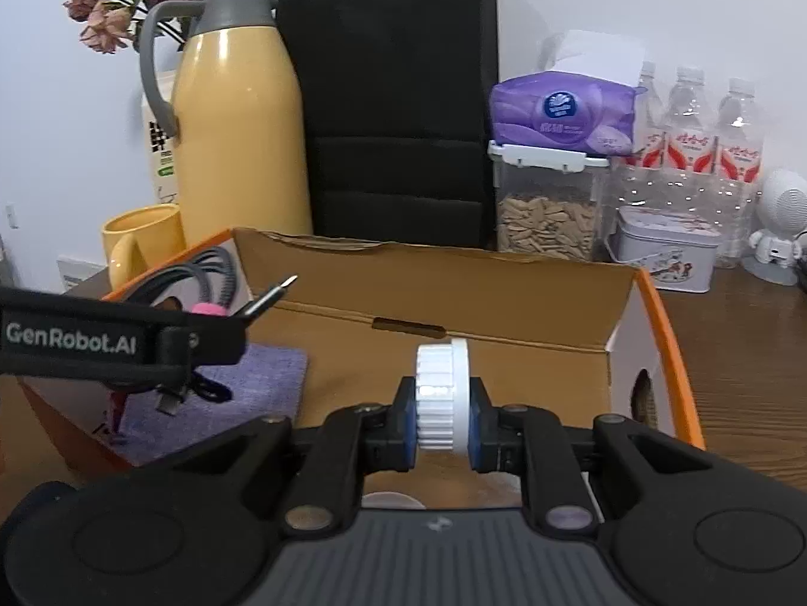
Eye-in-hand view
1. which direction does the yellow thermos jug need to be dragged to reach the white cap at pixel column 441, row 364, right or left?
Right
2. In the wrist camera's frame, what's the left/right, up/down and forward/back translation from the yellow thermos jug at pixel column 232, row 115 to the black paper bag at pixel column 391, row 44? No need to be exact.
Right by 13 centimetres, up by 10 centimetres, forward by 7 centimetres
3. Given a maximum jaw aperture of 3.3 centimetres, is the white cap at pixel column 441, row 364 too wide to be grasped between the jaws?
No
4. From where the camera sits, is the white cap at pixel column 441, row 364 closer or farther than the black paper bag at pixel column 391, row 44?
Closer
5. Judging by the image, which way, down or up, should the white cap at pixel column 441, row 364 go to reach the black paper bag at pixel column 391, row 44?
Up
